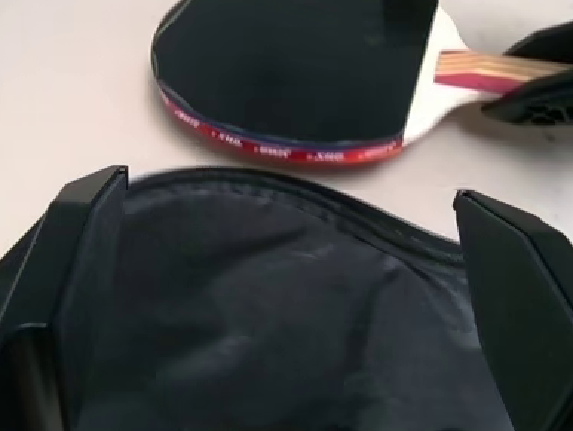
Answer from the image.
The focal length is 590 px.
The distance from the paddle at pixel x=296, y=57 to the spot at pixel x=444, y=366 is 0.165 metres.
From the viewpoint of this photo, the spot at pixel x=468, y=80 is 0.294 metres away.
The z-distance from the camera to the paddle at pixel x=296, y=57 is 0.304 metres.
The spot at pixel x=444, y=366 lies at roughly 0.244 metres from the camera.
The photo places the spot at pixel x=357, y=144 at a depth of 0.276 metres.
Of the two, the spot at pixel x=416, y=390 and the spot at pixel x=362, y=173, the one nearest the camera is the spot at pixel x=416, y=390.
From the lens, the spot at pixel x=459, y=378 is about 0.241 metres away.
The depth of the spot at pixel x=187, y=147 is 0.301 metres.
